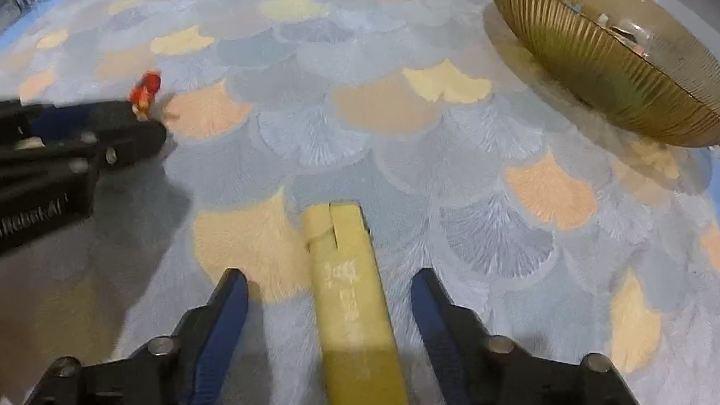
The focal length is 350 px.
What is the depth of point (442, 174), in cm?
15.9
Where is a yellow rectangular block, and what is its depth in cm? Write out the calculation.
Position in the image: (352, 313)
Edges: (315, 317), (387, 302)
Span in the image = sqrt((387 - 315)**2 + (317 - 302)**2) = 74 px
Actual span ~ 2.5 cm
Distance = focal length * actual span / span in the image = 350 * 2.5 / 74 = 11.8 cm
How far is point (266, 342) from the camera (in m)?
0.114
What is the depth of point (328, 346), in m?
0.106
